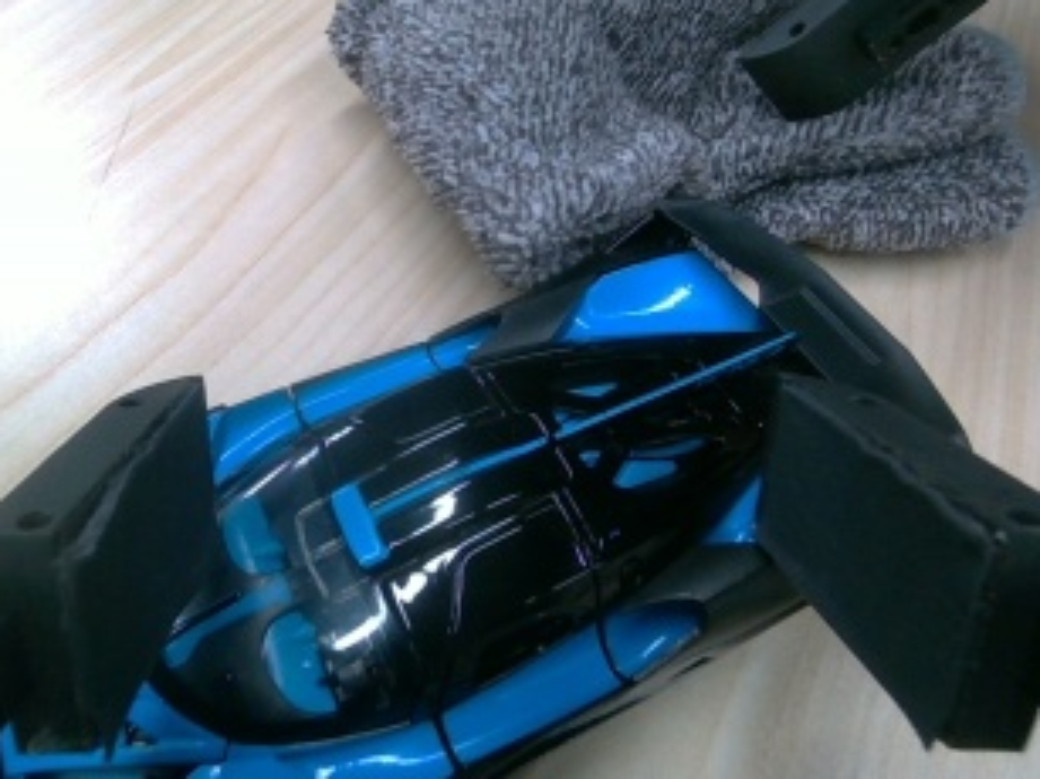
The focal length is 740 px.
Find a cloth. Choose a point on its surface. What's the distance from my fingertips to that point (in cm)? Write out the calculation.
Where the fingertips would meet: pixel (483, 415), depth ≈ 11.2 cm
Cloth: pixel (564, 93), depth ≈ 15.8 cm
Ahead = object depth - fingertip depth = 15.8 - 11.2 = 4.6 cm
Right of the fingertips ≈ 2.2 cm
Down from the fingertips ≈ -6.7 cm
Total distance = √(ahead² + right² + down²) = √(4.6² + 2.2² + (-6.7)²) = 8.4 cm
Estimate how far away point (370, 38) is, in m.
0.171
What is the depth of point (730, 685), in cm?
11.9
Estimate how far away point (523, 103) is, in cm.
15.5
